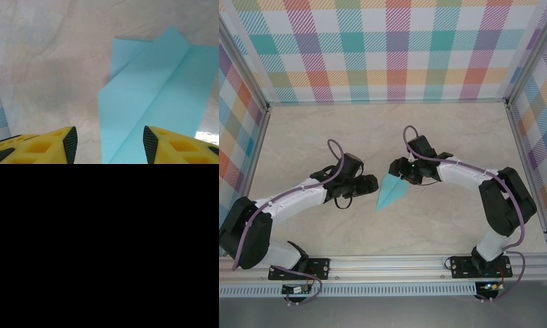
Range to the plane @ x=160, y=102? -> Around 5.2 in.
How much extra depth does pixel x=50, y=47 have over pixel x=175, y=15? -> Around 4.7 in.
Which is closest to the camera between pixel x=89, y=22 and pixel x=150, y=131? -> Pixel x=150, y=131.
